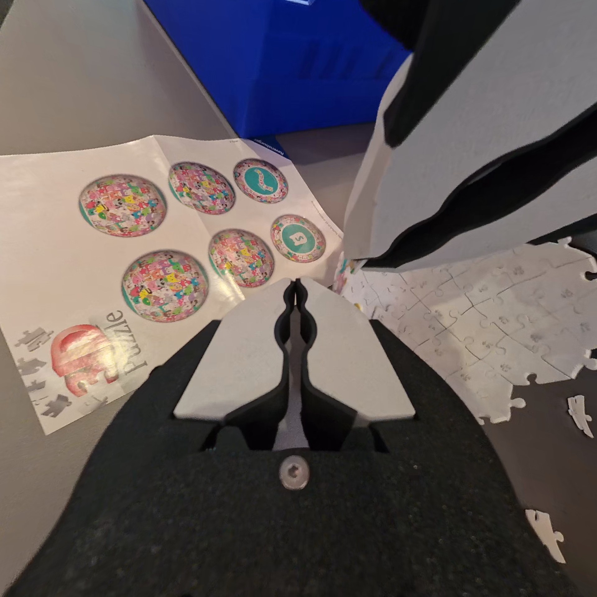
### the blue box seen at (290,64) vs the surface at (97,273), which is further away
The blue box seen at (290,64).

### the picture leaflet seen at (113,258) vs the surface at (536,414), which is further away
The surface at (536,414).

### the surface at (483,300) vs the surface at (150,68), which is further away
The surface at (150,68).

